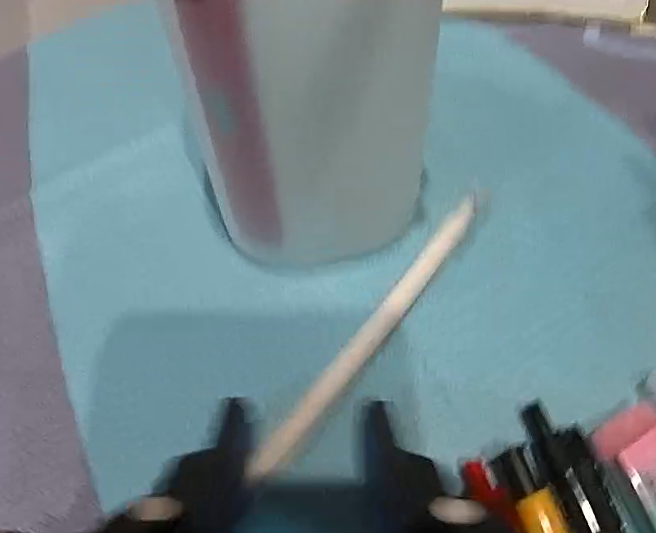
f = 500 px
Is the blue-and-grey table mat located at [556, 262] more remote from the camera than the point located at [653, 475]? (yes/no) yes
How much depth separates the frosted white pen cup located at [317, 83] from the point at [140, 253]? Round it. approximately 6cm
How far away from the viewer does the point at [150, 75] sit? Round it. approximately 24cm
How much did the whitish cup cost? The photo can't show what the cup cost.
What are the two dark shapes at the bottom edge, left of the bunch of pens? The gripper's fingers
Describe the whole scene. A frosted, whitish cup with a pinkish stripe stands on a light blue cloth, with a pale, slender stick lying in front of it. Black gripper fingers reach in from the bottom edge, and a bunch of pens and pink items sits in the lower right corner. A greyish-purple surface shows around the blue cloth.
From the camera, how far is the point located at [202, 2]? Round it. approximately 8cm
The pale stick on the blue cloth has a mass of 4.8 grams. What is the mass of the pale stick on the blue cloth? The pale stick has a mass of 4.8 grams.
